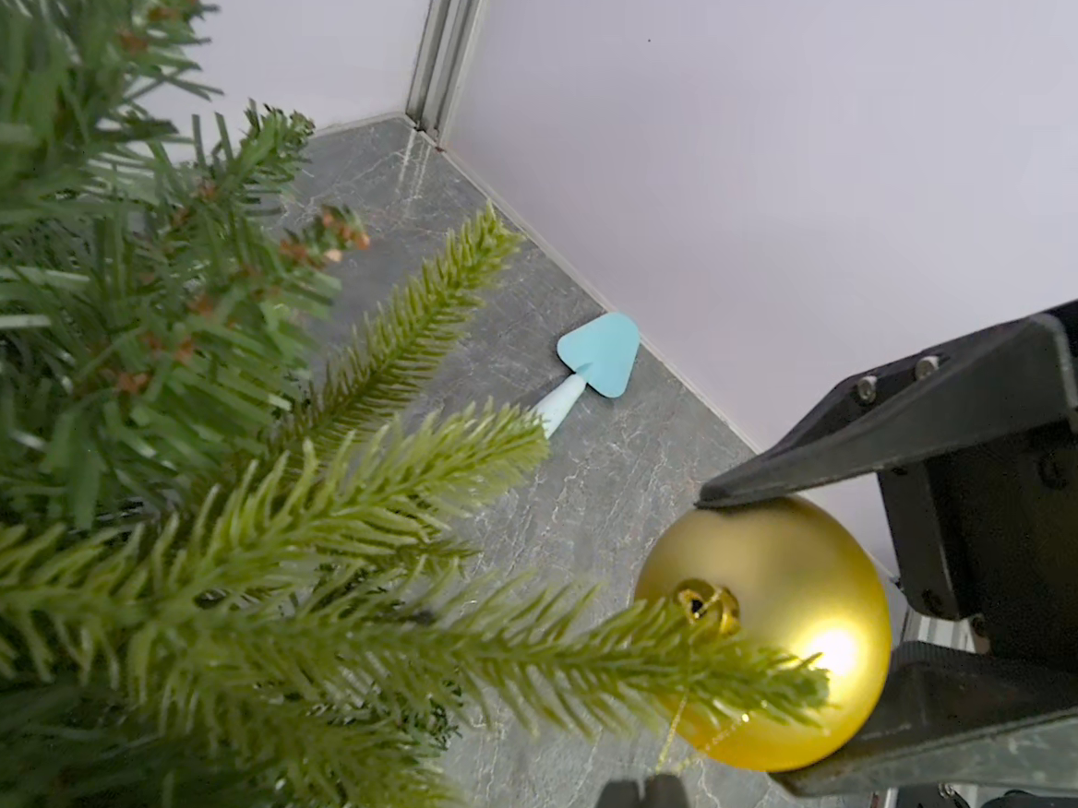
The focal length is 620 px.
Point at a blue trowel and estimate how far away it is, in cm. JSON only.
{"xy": [597, 346], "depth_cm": 57.8}
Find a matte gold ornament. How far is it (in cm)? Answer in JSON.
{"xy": [763, 565], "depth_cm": 10.8}
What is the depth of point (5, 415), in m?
0.09
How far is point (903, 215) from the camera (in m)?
0.51
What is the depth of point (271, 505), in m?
0.10
